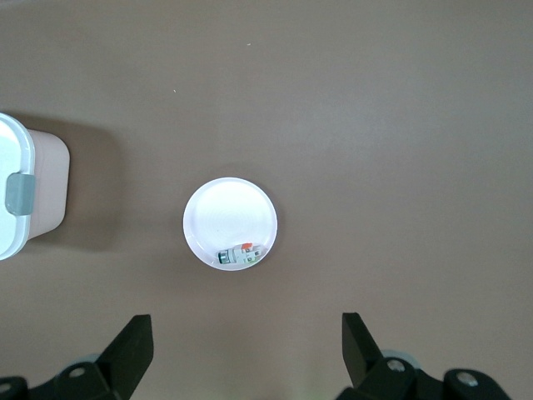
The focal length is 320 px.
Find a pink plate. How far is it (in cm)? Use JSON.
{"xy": [229, 212], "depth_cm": 63.7}
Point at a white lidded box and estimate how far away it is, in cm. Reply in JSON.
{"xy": [17, 225], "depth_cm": 50.1}
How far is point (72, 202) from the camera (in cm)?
65.1
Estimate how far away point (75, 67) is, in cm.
62.3
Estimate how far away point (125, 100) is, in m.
0.63
